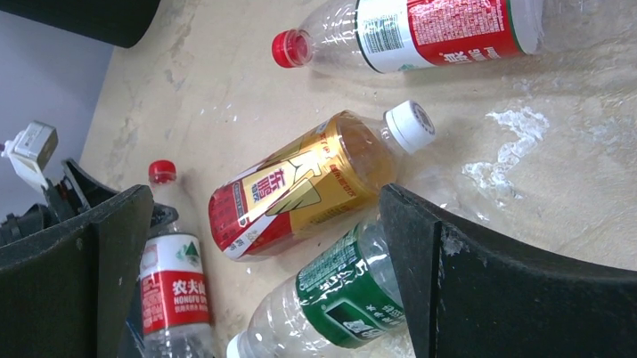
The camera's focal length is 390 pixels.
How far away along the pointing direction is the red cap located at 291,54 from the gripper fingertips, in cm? Looks like 18.5 centimetres.
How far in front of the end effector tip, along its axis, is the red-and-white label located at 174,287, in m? Still 0.047 metres.
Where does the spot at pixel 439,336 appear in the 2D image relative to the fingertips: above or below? In the 2D image, the spot at pixel 439,336 is below the fingertips.
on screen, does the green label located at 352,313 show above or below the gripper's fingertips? In the 2D image, the green label located at 352,313 is below the gripper's fingertips.
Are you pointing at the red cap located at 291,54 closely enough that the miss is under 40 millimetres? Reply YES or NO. NO
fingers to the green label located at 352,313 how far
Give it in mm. Close to 112 millimetres.
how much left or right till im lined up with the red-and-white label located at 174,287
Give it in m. Estimate: 0.090 metres left.
